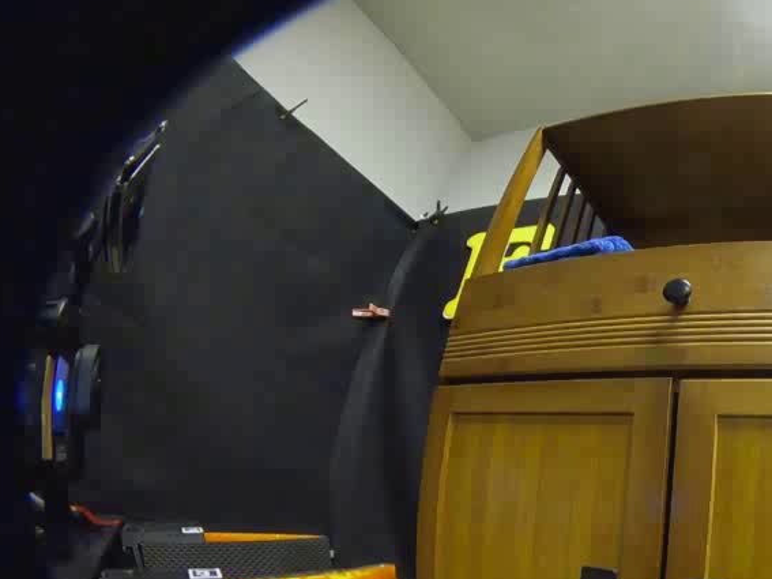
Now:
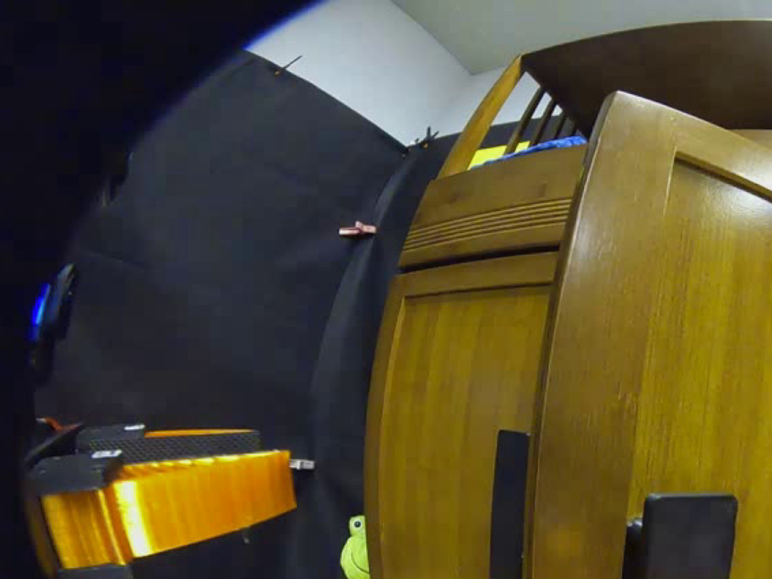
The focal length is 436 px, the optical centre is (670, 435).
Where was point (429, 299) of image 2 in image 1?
[481, 417]
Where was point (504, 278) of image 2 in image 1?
[565, 404]
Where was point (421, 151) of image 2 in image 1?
[432, 228]
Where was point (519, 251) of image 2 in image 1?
[579, 375]
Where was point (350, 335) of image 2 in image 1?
[369, 422]
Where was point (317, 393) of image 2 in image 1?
[337, 480]
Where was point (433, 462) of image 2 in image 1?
out of view
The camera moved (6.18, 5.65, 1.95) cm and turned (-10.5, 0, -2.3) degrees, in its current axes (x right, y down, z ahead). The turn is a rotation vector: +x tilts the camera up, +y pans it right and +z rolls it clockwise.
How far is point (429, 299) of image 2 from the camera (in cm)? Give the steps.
Match in image 1: (481, 417)
Lens distortion: too large to triangulate
Depth ≈ 39.4 cm
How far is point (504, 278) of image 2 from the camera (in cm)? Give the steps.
Match in image 1: (565, 404)
Lens distortion: too large to triangulate
Depth ≈ 36.9 cm
